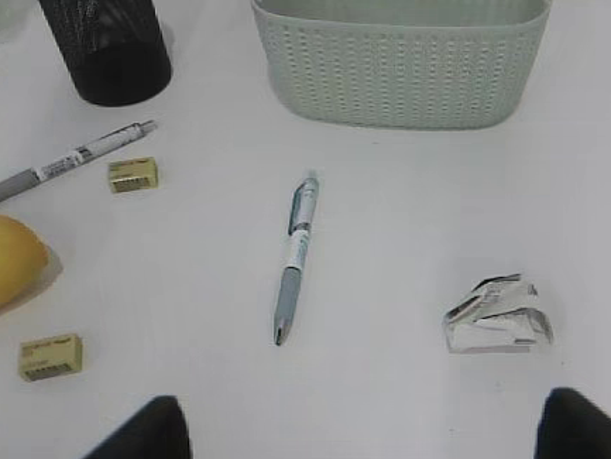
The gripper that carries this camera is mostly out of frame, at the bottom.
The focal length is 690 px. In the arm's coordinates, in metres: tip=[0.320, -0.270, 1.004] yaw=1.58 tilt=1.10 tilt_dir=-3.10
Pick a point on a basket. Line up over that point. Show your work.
Basket: pixel (400, 64)
Where the gripper would land: below the picture
Offset right in the picture ~ 0.021 m
Offset up in the picture ~ 0.360 m
Picture right, in the arm's axes = (cos(yaw), sin(yaw)) = (cos(1.58), sin(1.58)) = (-0.009, 1.000)
Picture up, in the arm's axes = (-sin(yaw), cos(yaw)) = (-1.000, -0.009)
Move = offset right * picture right + offset up * picture up = 0.021 * (-0.009, 1.000) + 0.360 * (-1.000, -0.009) = (-0.360, 0.018) m
New position = tip + move = (0.320, -0.270) + (-0.360, 0.018) = (-0.040, -0.252) m
Length of the move = sqrt((-0.360)**2 + 0.018**2) = 0.360 m
Lined up to begin with (within 0.02 m)? 0.360 >= 0.02, so no
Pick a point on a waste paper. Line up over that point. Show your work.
Waste paper: pixel (500, 318)
Where the gripper would land: below the picture
Offset right in the picture ~ 0.070 m
Offset up in the picture ~ 0.184 m
Picture right, in the arm's axes = (cos(yaw), sin(yaw)) = (cos(1.58), sin(1.58)) = (-0.009, 1.000)
Picture up, in the arm's axes = (-sin(yaw), cos(yaw)) = (-1.000, -0.009)
Move = offset right * picture right + offset up * picture up = 0.070 * (-0.009, 1.000) + 0.184 * (-1.000, -0.009) = (-0.185, 0.068) m
New position = tip + move = (0.320, -0.270) + (-0.185, 0.068) = (0.135, -0.202) m
Length of the move = sqrt((-0.185)**2 + 0.068**2) = 0.197 m
Lined up to begin with (within 0.02 m)? 0.197 >= 0.02, so no
